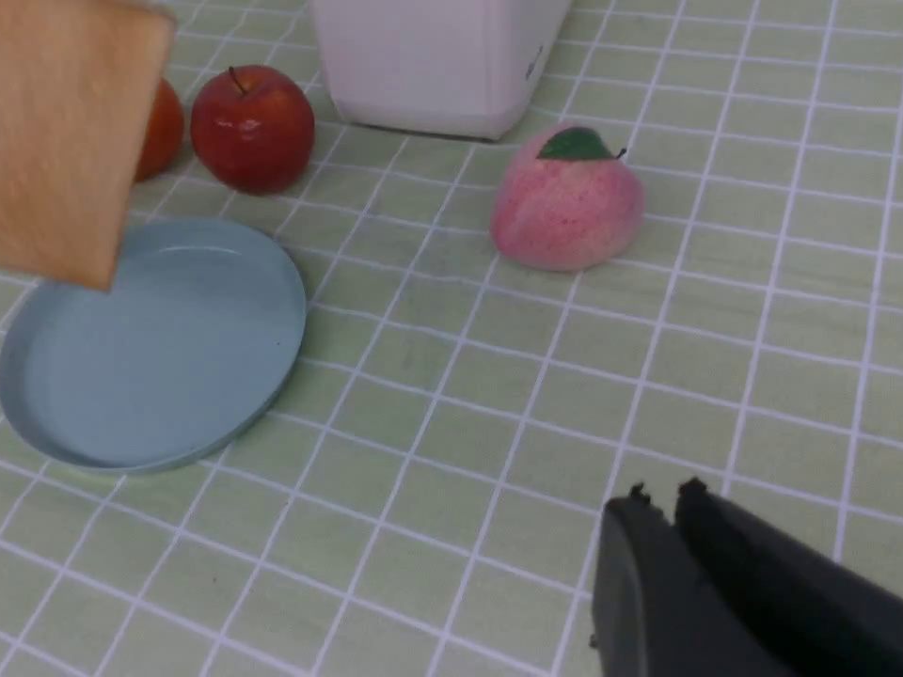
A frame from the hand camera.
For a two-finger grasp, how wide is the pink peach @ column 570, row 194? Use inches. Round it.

Best guess: 3 inches.

